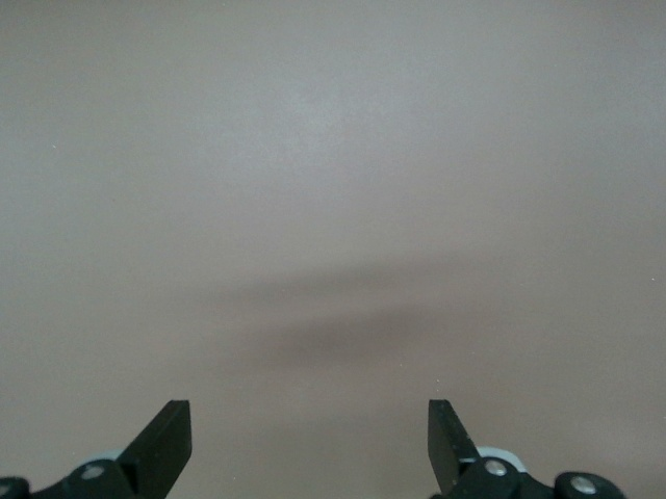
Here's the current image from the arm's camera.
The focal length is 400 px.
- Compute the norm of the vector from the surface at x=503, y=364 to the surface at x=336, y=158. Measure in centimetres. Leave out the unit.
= 38.2
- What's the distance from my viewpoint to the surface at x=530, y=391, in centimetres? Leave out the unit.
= 59.6
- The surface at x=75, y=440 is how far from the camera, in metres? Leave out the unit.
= 0.596
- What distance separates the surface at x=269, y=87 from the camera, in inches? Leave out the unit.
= 20.3
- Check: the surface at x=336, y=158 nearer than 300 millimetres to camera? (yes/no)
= No
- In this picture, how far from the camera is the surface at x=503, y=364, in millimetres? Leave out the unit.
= 588
